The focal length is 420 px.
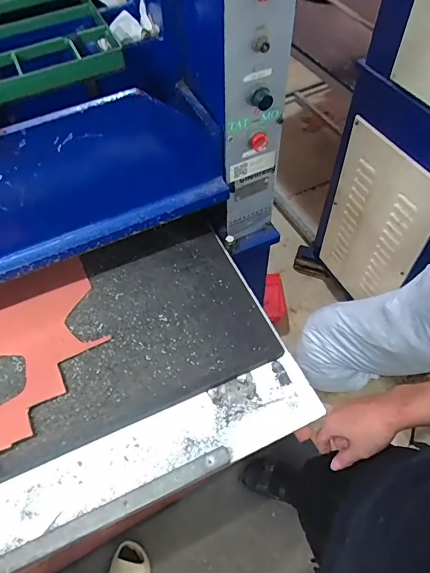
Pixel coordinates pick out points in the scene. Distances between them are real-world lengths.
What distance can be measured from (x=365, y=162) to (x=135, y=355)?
3.301 feet

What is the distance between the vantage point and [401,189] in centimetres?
121.1

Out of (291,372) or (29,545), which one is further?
(291,372)

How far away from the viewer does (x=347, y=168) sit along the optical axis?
4.634ft

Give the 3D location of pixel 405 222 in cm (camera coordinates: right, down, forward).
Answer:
(56.9, -19.4, 126.1)

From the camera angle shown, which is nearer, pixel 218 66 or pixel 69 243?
pixel 218 66

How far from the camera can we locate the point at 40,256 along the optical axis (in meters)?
0.626

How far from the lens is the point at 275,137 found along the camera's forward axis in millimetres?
677

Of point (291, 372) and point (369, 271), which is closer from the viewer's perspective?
point (291, 372)

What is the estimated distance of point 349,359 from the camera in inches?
59.97

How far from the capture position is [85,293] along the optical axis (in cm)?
73.9

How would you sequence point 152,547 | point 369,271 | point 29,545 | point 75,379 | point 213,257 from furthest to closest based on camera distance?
point 369,271
point 152,547
point 213,257
point 75,379
point 29,545

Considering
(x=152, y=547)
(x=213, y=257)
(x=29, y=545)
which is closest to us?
(x=29, y=545)

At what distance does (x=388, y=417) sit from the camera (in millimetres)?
541

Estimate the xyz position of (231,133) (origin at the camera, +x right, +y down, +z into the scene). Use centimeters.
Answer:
(2.4, -23.2, 62.6)

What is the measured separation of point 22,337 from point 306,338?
115.6 centimetres

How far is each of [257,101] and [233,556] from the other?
1248 millimetres

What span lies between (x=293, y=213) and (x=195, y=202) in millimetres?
1609

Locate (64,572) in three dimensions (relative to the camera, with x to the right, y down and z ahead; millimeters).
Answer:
(-412, 780, 1140)

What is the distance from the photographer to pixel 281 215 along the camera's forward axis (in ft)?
6.936

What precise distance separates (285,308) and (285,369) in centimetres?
122.7

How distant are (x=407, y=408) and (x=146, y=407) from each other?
14.38 inches

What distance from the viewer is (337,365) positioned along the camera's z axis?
155.9 centimetres
